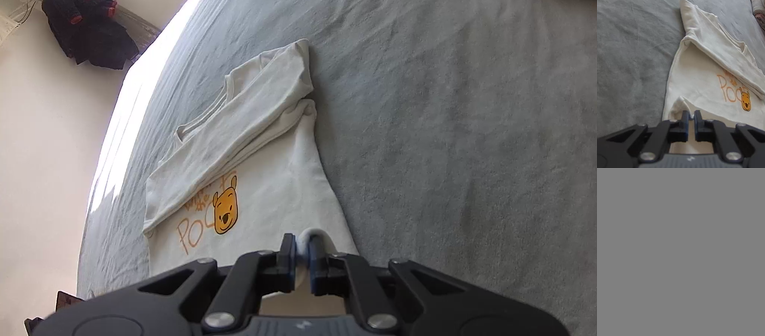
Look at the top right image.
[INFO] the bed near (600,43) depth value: 0.158m
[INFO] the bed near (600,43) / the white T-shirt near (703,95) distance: 0.179m
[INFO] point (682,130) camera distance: 0.101m
